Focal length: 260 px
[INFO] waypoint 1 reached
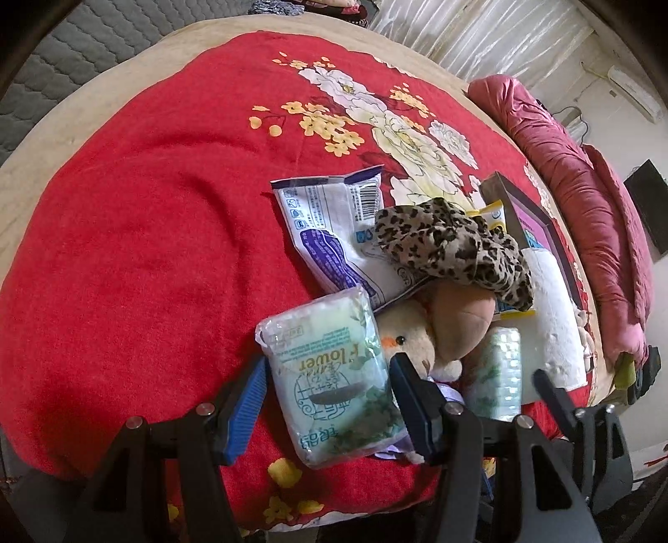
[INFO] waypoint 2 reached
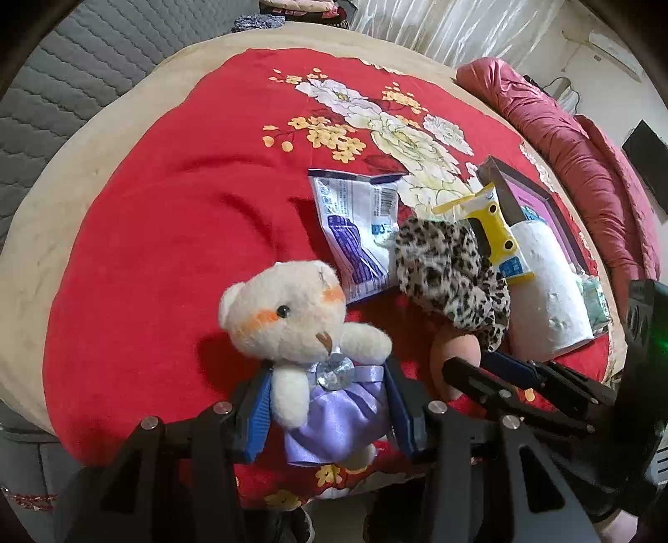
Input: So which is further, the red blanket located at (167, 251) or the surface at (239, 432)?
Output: red blanket located at (167, 251)
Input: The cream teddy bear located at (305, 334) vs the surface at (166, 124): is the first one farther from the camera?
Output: no
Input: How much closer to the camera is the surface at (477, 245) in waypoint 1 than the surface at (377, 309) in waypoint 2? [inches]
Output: 2.6
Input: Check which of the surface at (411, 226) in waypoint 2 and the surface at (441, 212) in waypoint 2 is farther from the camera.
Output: surface at (441, 212) in waypoint 2
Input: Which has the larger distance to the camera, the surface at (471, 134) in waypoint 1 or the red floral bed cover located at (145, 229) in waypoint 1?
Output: surface at (471, 134) in waypoint 1
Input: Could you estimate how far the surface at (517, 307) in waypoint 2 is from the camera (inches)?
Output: 7.0
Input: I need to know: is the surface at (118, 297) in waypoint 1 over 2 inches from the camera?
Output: yes
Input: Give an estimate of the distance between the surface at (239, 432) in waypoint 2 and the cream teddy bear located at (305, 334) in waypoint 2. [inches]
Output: 1.6
